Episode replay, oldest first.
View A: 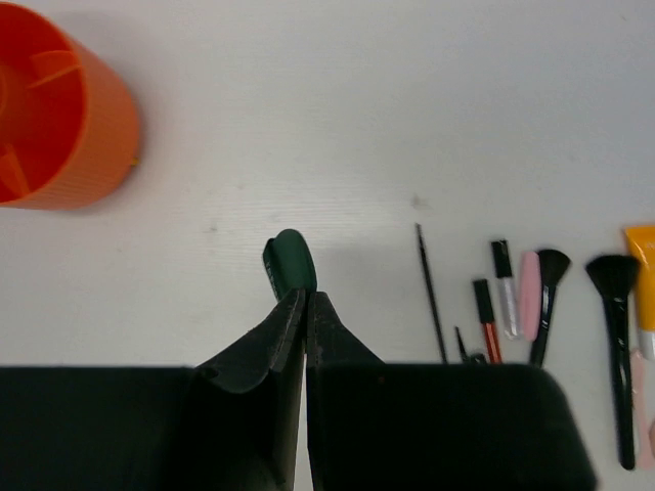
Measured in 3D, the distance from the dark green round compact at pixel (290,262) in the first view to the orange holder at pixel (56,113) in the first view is 29.3 cm.
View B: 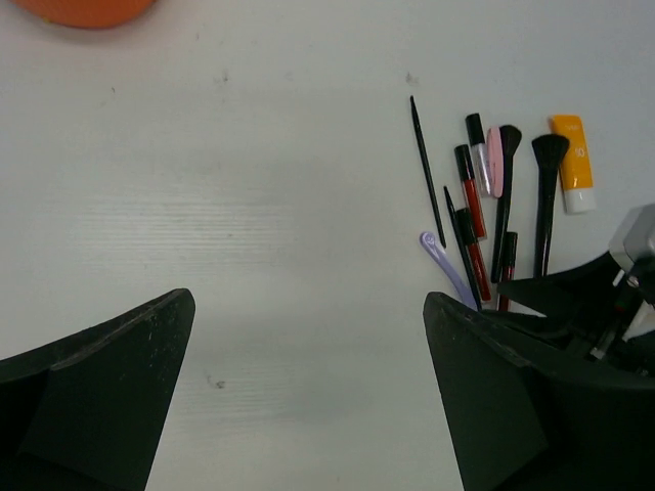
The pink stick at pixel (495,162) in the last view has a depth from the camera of 43.3 cm.
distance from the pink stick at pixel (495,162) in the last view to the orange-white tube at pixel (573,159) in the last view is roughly 10.0 cm
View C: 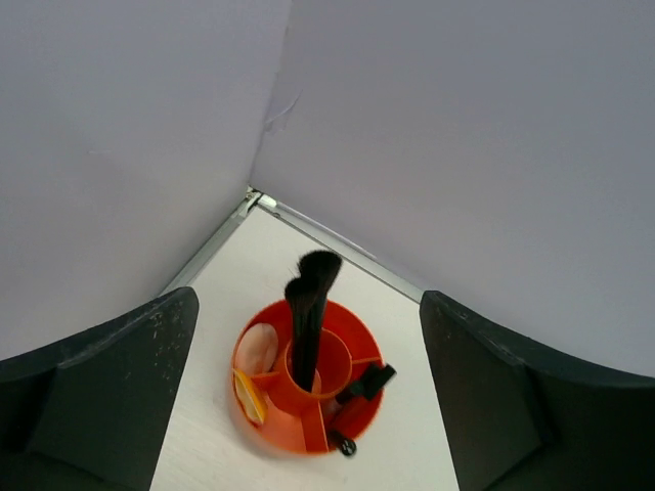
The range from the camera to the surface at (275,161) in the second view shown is 37.1 cm.
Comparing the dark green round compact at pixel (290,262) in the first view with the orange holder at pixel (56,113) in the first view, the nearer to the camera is the dark green round compact.
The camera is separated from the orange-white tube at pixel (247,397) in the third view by 33.6 cm.
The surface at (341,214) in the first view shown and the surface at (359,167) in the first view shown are 4.6 cm apart.
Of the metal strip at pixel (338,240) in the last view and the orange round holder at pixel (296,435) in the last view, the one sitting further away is the metal strip.
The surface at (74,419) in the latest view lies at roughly 7.8 cm from the camera.
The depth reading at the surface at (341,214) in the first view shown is 36.5 cm.
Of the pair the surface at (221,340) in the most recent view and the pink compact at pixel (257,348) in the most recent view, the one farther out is the surface at (221,340) in the most recent view.
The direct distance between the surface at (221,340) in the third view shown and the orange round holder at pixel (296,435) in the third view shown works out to 14.6 cm.
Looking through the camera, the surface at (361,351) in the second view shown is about 38.1 cm away.
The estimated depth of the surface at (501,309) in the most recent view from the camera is 54.2 cm.
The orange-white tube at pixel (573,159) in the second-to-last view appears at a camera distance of 45.2 cm.
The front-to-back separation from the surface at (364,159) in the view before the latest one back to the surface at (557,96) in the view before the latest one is 7.5 cm.
